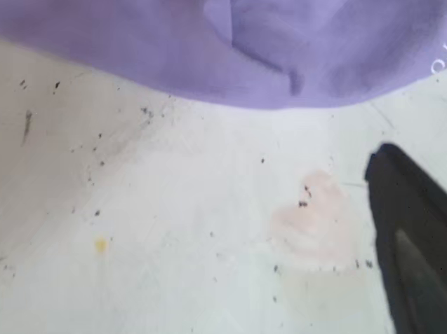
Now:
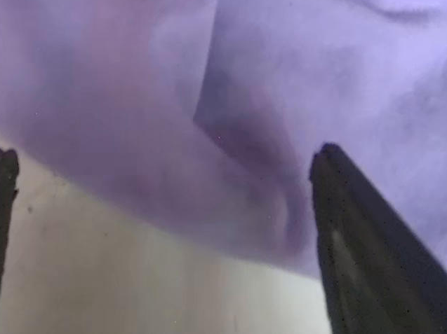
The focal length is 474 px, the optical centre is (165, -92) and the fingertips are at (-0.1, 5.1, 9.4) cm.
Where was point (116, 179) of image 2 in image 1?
[202, 86]
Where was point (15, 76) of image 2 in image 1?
[138, 51]
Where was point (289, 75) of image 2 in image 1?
[275, 15]
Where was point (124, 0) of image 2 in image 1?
out of view
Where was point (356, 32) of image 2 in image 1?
out of view
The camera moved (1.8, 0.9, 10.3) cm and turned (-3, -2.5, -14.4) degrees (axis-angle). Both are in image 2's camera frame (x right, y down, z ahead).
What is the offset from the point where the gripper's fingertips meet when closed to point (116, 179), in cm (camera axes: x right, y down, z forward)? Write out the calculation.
Same point in image 1: (202, 86)
Lens distortion: small
Corrected for the turn = (202, 86) rotated by (3, 2.5, 14.4) degrees = (180, 65)
Shift in y = 65 − 179 = -114 px
Pixels from centre = 65 − (-92) = 157 px
Depth = (focal length × move down − pixels from centre × move ahead) ÷ shift = (474 × 0.9 − 157 × 10.3) ÷ (-114) = (426.6 − 1617.1) ÷ (-114) = -1190.5 ÷ (-114) = 10.4 cm
Right of the camera ≈ -1.1 cm
Down from the camera ≈ 5.6 cm
Offset = (right, down, depth) − fingertips = (-1.1, 5.6, 10.4) − (-0.1, 5.1, 9.4) = (-1.0, 0.5, 1.0) cm
If I closed now, would that point be between the fingertips? maybe
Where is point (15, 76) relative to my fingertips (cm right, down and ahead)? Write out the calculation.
Same point in image 1: (138, 51)
Lens distortion: small
Corrected for the turn = (138, 51) rotated by (3, 2.5, 14.4) degrees = (128, 16)
Shift in x = 128 − 15 = 113 px
Pixels from centre = 128 − 165 = -37 px
Depth = (focal length × move right − pixels from centre × move ahead) ÷ shift = (474 × 1.8 − (-37) × 10.3) ÷ 113 = (853.2 − (-381.1)) ÷ 113 = 1234.3 ÷ 113 = 10.9 cm
Right of the camera ≈ -3.4 cm
Down from the camera ≈ 3.6 cm
Offset = (right, down, depth) − fingertips = (-3.4, 3.6, 10.9) − (-0.1, 5.1, 9.4) = (-3.3, -1.5, 1.5) cm
If I closed now, would that point be between the fingertips? no
